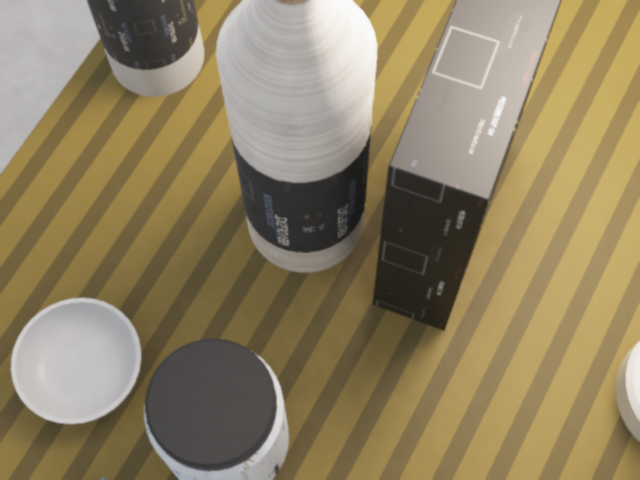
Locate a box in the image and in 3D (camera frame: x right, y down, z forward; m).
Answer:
[456, 152], at (0.072, -0.046, 0.548)

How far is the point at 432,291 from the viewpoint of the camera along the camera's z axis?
0.686 meters

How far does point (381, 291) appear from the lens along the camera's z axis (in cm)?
72.3

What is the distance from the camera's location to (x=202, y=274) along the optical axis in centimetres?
76.7

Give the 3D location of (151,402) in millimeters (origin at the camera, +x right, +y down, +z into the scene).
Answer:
(-100, 96, 615)

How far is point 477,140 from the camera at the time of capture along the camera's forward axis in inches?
21.68

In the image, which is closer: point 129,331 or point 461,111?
point 461,111

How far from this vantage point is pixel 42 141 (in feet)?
2.659

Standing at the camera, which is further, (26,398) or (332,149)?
(26,398)

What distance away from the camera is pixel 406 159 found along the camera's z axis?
1.794 feet

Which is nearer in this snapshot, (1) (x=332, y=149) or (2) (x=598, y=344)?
(1) (x=332, y=149)

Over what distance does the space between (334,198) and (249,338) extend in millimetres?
146

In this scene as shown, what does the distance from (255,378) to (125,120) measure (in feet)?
0.947

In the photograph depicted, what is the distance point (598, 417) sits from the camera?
72.4 cm

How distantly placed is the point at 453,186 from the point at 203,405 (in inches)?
7.91

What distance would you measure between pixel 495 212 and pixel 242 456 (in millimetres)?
293

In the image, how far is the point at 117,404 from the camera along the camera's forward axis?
705 millimetres

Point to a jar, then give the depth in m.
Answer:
(217, 413), 0.612 m

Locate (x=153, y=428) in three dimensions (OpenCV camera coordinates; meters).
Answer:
(-0.098, 0.111, 0.609)
